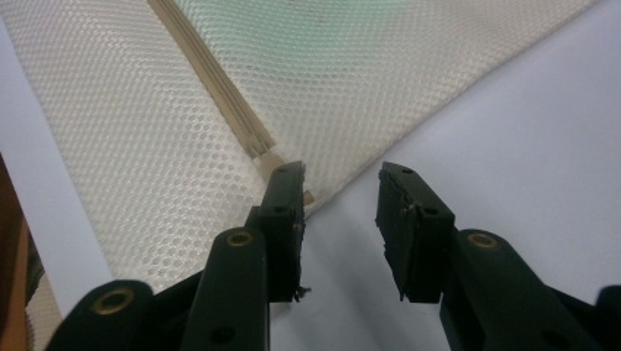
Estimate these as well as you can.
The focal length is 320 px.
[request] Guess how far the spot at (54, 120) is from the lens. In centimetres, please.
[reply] 16.9cm
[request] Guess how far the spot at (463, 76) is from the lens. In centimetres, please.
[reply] 17.4cm
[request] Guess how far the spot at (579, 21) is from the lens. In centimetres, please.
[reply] 20.0cm
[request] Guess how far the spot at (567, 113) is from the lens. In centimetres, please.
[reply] 17.5cm
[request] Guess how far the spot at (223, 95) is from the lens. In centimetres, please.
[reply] 16.3cm
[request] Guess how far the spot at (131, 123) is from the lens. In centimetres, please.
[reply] 16.2cm
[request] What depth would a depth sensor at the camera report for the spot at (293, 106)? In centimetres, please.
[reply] 16.6cm
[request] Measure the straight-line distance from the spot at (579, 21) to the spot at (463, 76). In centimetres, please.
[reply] 10.0cm
